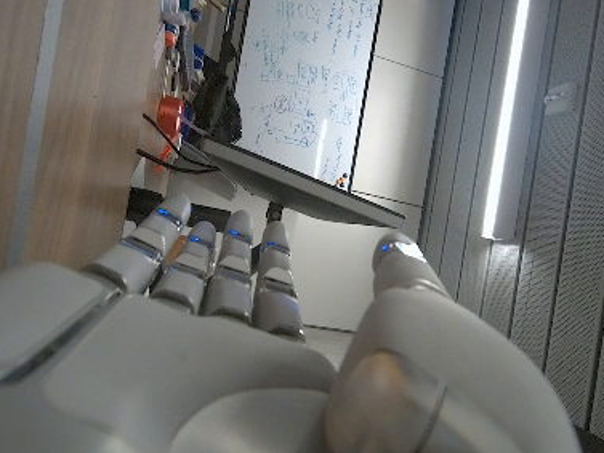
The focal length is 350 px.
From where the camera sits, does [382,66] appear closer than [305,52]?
No

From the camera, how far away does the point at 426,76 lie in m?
2.523

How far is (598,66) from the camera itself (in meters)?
1.505

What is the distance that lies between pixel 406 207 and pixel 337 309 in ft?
2.682

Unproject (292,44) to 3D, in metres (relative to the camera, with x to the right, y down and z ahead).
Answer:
(-0.057, -0.966, 2.046)

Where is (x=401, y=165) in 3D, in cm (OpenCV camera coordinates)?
(69.0, -39.0, 248.0)

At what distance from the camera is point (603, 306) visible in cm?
132.2

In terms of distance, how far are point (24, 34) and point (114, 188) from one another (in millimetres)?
221

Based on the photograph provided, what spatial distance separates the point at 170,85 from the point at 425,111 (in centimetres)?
203.9

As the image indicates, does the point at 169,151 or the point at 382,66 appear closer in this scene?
the point at 169,151

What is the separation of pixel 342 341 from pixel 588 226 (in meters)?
1.356

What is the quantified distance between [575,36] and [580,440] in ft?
5.178

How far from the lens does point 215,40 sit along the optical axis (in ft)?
6.685

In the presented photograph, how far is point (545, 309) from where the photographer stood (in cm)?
153.1

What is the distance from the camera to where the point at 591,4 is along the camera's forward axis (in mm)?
1589

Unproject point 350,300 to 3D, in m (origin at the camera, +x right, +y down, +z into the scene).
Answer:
(0.326, 0.467, 2.417)

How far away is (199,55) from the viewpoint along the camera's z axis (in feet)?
4.849

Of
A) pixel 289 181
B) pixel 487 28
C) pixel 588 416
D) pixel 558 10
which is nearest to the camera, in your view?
pixel 289 181

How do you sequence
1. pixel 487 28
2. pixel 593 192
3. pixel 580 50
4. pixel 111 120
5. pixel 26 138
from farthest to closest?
pixel 487 28
pixel 580 50
pixel 593 192
pixel 111 120
pixel 26 138

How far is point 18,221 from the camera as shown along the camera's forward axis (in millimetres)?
218

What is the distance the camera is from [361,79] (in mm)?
2153

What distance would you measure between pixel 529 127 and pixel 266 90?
1.374 metres

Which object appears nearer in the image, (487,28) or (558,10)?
(558,10)
